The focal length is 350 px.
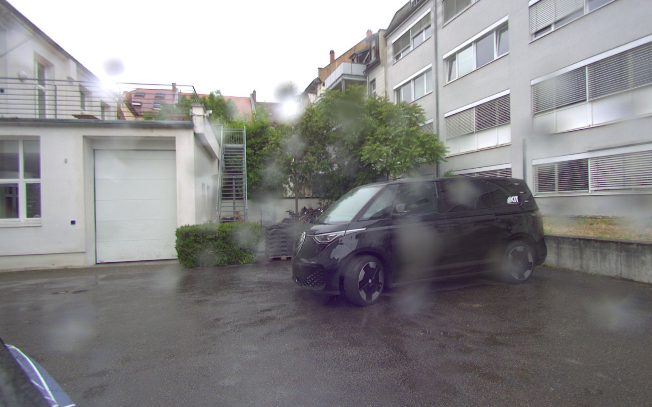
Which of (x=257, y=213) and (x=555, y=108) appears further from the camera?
(x=257, y=213)

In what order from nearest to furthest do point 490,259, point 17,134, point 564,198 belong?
point 490,259 → point 17,134 → point 564,198

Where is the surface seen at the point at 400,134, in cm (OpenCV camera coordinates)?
(345, -314, 1652)

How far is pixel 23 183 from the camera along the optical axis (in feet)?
32.2

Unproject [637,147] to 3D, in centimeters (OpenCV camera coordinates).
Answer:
(929, -163, 1071)

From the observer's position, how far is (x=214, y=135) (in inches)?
575

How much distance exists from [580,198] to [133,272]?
1478 centimetres

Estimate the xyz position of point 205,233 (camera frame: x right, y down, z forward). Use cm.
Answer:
(-293, 71, 861)

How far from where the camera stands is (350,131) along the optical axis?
18000mm

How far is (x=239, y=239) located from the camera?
8787 mm

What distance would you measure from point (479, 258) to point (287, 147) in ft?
40.3

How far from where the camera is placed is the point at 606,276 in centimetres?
644

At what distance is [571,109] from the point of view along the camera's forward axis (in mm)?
12716

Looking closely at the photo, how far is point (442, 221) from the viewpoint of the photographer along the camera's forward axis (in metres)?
5.50

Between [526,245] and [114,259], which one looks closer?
[526,245]

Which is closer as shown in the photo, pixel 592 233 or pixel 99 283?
pixel 592 233

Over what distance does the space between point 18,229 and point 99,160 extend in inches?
105

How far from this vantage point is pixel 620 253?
6248 millimetres

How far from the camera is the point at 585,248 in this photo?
22.3 ft

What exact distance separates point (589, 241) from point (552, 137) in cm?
796

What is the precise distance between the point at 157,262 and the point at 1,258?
3838 millimetres

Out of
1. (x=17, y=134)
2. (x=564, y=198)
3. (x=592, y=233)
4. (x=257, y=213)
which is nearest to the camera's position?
(x=592, y=233)

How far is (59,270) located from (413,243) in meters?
9.53
